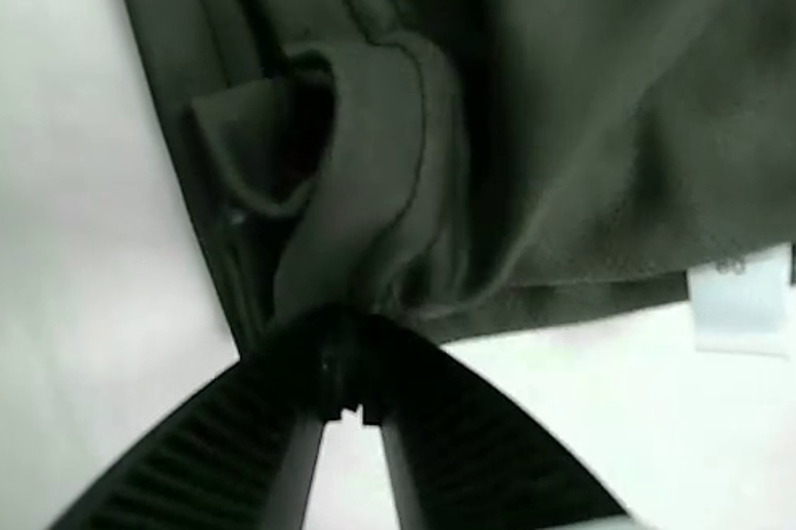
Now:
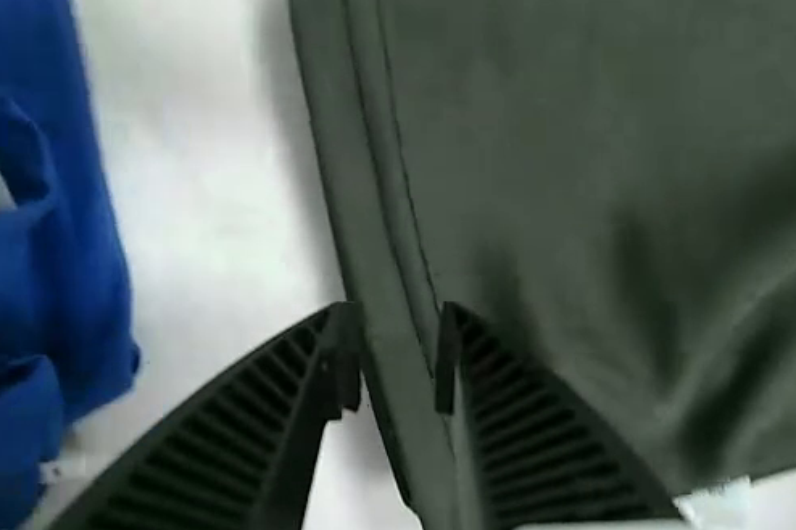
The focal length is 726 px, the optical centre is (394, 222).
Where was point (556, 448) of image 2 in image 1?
on the gripper
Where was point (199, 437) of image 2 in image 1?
on the gripper
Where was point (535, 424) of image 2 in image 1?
on the gripper
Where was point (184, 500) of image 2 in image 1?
on the gripper
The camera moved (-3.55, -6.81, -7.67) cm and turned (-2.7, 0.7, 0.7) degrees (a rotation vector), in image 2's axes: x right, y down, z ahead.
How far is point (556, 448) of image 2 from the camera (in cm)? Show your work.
Match in image 1: it moves with the camera, so can't triangulate
Estimated depth ≈ 9.2 cm
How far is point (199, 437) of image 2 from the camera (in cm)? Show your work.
Match in image 1: it moves with the camera, so can't triangulate
Estimated depth ≈ 9.6 cm
